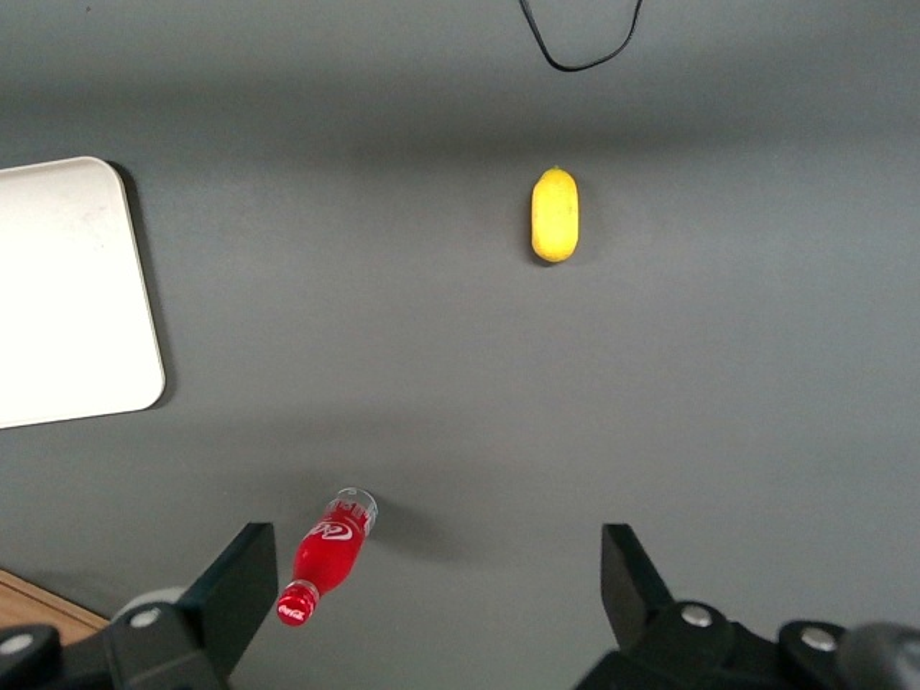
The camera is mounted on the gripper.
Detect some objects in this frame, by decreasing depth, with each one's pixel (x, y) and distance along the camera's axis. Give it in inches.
yellow oval object: [555, 210], 20.0 in
red soda bottle: [327, 555], 19.2 in

